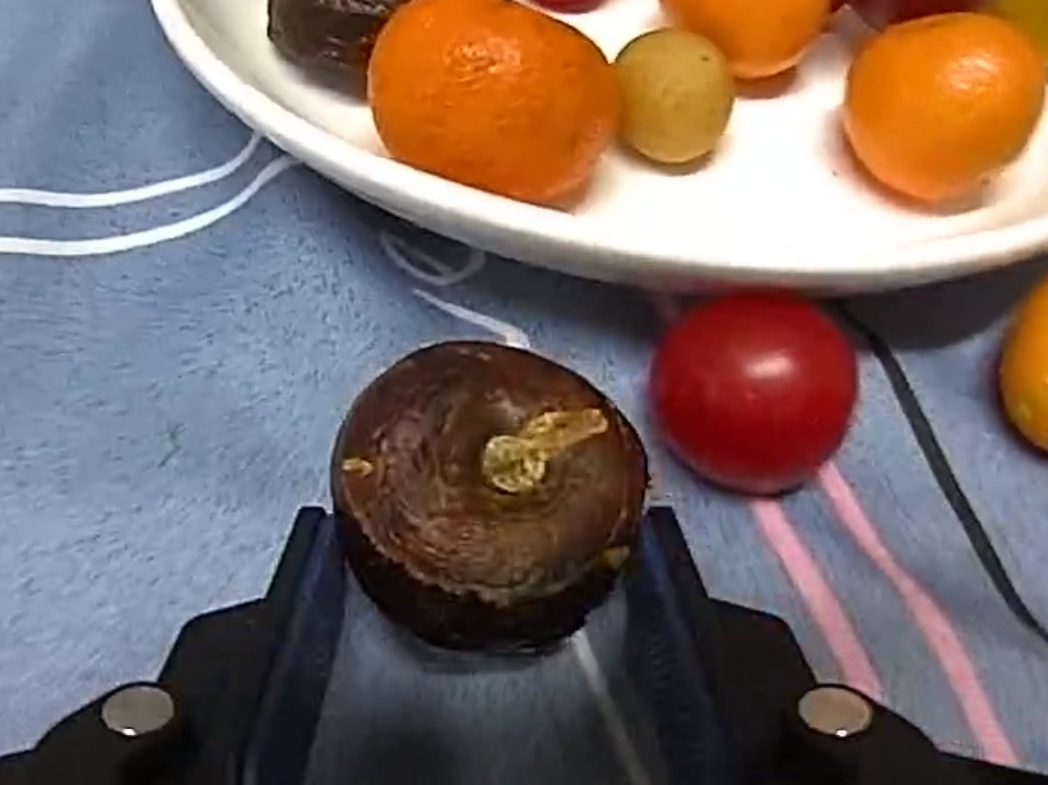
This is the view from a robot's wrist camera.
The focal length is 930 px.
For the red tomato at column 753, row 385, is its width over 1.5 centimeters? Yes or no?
Yes.
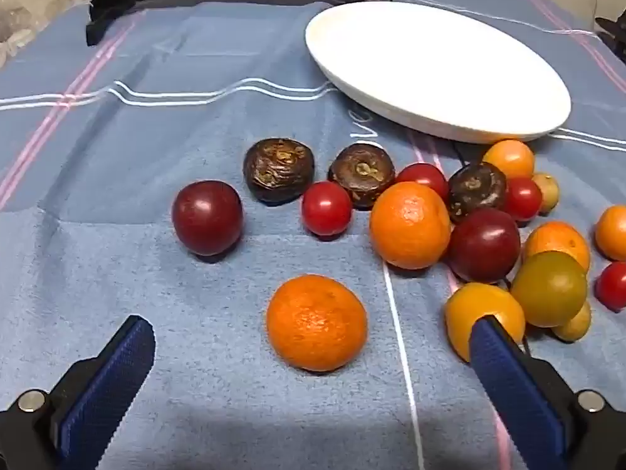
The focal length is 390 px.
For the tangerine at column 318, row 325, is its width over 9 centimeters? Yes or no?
No.
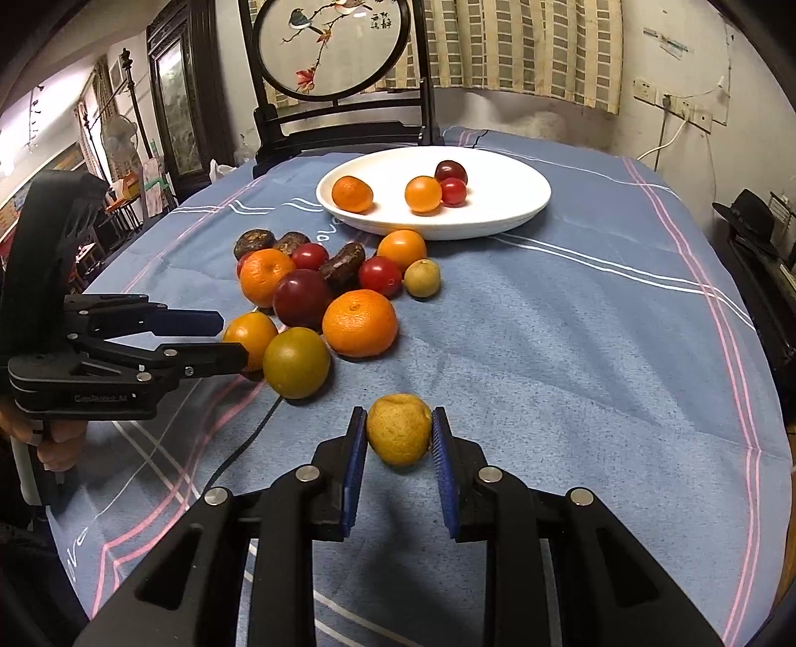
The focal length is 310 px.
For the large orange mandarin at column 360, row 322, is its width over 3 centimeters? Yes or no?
Yes.
